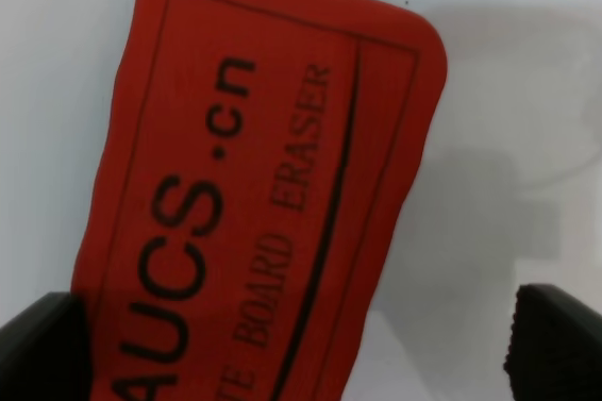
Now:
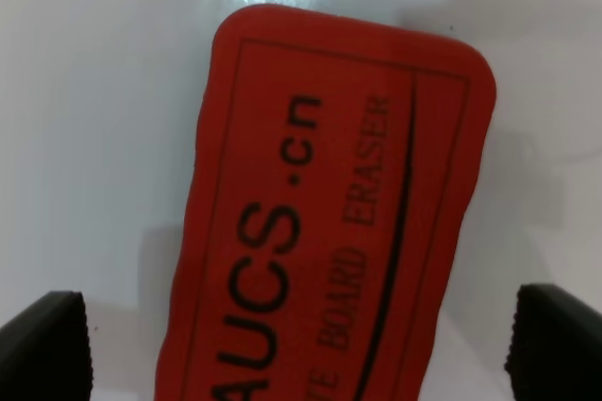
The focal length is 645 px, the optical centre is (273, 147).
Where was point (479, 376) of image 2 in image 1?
[410, 387]
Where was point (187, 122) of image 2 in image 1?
[111, 87]
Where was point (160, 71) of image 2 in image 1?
[84, 27]
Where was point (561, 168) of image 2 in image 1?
[511, 166]
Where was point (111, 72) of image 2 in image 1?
[28, 24]
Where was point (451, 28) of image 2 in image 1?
[405, 4]
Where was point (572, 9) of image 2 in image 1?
out of view
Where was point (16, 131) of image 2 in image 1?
out of view
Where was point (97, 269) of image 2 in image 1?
out of view
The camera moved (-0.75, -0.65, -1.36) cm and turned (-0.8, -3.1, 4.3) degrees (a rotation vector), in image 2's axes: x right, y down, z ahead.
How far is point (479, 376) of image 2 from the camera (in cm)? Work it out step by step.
Same point in image 1: (410, 387)
Lens distortion: small
Without the rotation = (410, 387) rotated by (0.8, 3.1, -4.3) degrees = (464, 368)
Shift in x = 464 − 479 = -15 px
Pixels from centre = 464 − 273 = 191 px
Depth = (focal length × move right − pixels from centre × move ahead) / shift = (645 × (-0.75) − 191 × (-1.36)) / (-15) = (-483.75 − (-259.76)) / (-15) = -223.99 / (-15) = 14.9 cm
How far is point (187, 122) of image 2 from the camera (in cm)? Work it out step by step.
Same point in image 1: (111, 87)
Lens distortion: small
Without the rotation = (111, 87) rotated by (0.8, 3.1, -4.3) degrees = (143, 90)
Shift in x = 143 − 187 = -44 px
Pixels from centre = 143 − 273 = -130 px
Depth = (focal length × move right − pixels from centre × move ahead) / shift = (645 × (-0.75) − (-130) × (-1.36)) / (-44) = (-483.75 − 176.8) / (-44) = -660.55 / (-44) = 15.0 cm
